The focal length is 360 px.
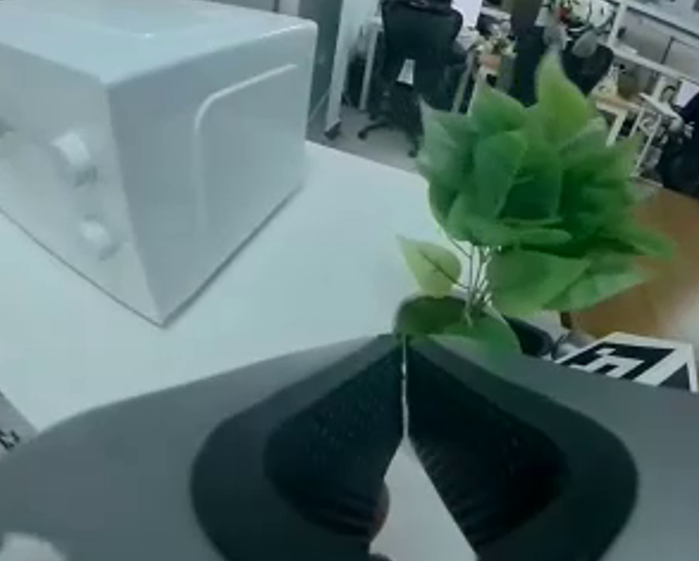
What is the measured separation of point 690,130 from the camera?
1.553 m

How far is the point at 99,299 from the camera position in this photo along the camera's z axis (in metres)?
0.379

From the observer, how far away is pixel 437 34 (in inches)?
70.88

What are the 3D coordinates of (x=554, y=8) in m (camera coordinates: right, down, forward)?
(0.976, -1.256, 1.201)

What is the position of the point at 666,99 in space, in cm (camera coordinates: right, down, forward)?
(272.9, -138.4, 209.0)

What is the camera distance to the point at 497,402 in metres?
0.077

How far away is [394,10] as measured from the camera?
5.751 feet

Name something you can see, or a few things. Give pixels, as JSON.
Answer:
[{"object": "plant", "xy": [533, 199]}]

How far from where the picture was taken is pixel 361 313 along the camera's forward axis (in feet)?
1.384

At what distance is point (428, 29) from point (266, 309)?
2.138 meters

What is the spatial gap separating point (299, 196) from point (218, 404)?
49.4 centimetres

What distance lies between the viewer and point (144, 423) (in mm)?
68

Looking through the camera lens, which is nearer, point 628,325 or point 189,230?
point 189,230

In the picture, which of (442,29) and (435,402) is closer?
(435,402)

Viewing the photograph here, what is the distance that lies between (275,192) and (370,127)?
2390 millimetres

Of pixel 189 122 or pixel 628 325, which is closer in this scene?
pixel 189 122

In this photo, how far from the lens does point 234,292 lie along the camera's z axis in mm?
418

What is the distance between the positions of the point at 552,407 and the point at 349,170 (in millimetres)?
586
